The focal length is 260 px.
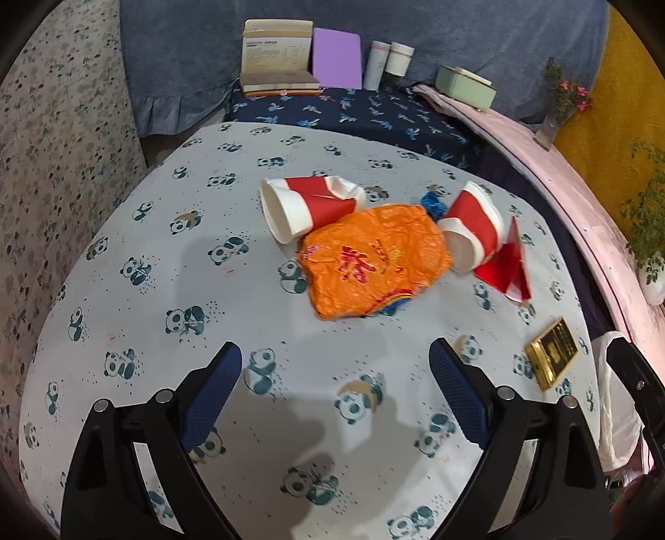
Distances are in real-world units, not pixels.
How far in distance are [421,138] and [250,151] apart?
0.445 meters

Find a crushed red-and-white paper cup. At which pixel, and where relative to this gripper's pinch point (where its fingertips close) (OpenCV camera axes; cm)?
(307,206), offset (-2.0, -8.6, 6.9)

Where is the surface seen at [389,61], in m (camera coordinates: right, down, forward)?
(0.190, -0.703, 0.635)

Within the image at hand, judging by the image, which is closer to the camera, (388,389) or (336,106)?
(388,389)

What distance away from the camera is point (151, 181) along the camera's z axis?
0.261m

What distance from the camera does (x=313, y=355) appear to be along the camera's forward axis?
0.173 m

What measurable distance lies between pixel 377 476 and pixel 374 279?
147mm

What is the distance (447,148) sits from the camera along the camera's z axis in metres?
0.606

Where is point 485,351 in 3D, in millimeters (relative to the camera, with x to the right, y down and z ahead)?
(137, 74, 192)

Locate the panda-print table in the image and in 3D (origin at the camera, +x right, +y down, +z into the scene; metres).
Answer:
(166,249), at (-0.156, -0.019, 0.202)

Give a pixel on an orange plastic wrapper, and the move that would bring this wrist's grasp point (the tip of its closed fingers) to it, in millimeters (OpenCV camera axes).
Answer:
[374, 260], offset (33, -43, 71)

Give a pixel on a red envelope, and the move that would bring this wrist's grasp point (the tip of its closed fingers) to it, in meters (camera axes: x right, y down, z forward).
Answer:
[509, 266], offset (0.190, -0.039, 0.099)

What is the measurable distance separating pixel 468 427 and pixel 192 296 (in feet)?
0.654

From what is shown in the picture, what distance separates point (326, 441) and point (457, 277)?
192 mm

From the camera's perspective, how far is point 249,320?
18.0cm

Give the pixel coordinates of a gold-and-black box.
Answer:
(552, 353)

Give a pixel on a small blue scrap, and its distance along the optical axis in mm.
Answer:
[432, 204], 266 mm

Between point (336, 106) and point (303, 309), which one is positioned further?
point (336, 106)

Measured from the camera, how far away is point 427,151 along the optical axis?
59.8 cm

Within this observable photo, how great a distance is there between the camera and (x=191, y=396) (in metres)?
0.069

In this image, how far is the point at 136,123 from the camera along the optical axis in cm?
47.1

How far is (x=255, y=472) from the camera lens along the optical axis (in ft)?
0.390

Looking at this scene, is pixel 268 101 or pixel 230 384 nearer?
pixel 230 384
